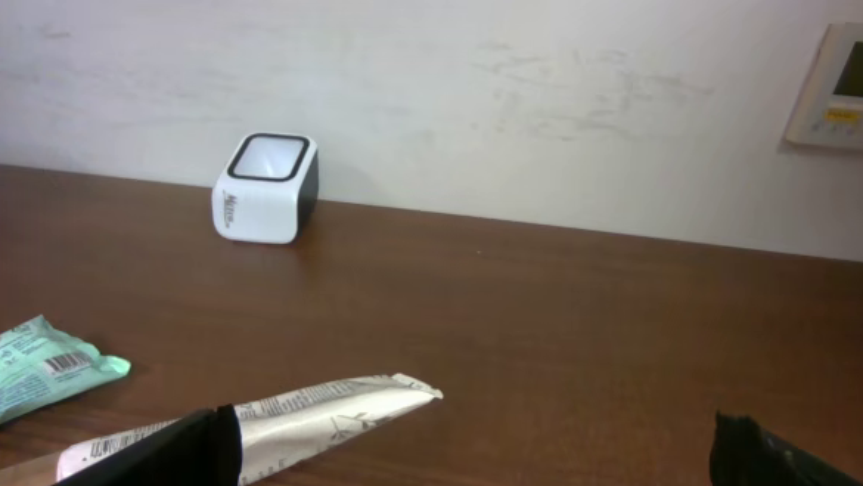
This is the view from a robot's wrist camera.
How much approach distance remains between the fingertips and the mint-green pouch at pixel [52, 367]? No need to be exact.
7 in
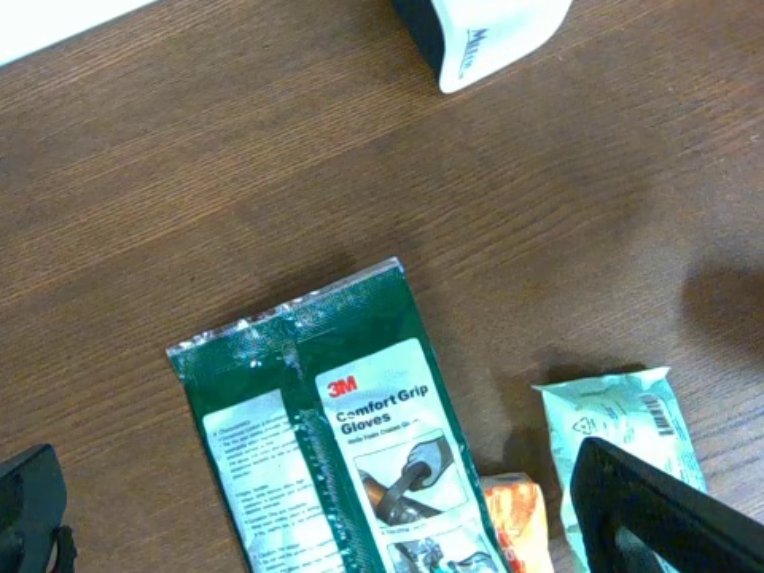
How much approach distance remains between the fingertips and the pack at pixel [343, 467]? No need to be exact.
5 in
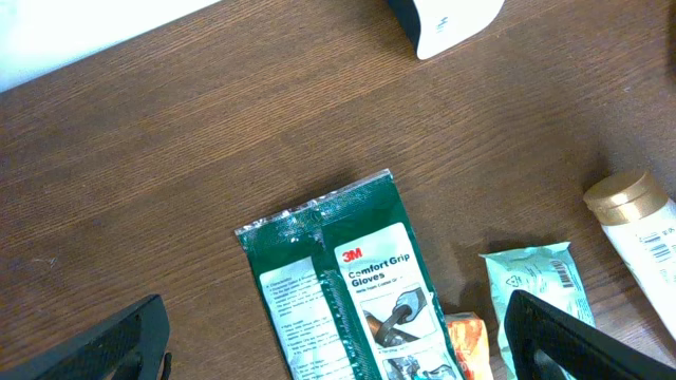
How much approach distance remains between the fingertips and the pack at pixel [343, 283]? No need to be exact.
6 in
